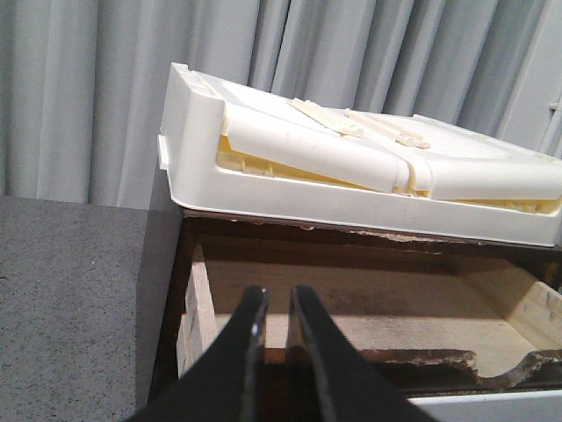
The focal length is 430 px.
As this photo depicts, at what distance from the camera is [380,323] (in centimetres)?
36.7

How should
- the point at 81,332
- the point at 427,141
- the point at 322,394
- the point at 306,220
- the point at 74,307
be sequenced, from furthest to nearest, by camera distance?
the point at 74,307, the point at 81,332, the point at 427,141, the point at 306,220, the point at 322,394

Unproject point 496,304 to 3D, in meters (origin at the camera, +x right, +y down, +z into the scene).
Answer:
(0.210, 0.109, 0.427)

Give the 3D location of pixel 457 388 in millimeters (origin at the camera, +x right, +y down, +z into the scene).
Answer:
(91, 100, 226)

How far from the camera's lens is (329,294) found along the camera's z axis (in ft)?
1.284

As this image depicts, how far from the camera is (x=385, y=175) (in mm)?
311

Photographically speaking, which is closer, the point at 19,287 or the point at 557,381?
the point at 557,381

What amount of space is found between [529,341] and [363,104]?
58.1 cm

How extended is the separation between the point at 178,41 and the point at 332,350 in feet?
2.385

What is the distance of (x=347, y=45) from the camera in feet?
2.619

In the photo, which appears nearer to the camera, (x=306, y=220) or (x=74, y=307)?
(x=306, y=220)

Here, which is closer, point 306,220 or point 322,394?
point 322,394

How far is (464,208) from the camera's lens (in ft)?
1.103

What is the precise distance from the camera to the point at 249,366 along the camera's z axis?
0.244 feet

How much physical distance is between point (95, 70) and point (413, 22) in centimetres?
59.4

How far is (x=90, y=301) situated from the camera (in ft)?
1.649

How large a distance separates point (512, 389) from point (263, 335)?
21.4 cm

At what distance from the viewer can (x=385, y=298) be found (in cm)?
40.5

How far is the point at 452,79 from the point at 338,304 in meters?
0.718

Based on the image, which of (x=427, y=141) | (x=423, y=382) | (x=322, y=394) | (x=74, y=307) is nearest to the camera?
(x=322, y=394)

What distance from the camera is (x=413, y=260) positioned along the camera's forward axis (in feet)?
1.634

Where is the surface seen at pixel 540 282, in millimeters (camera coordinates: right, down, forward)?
(230, 79, 389)

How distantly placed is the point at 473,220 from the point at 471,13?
0.705 meters
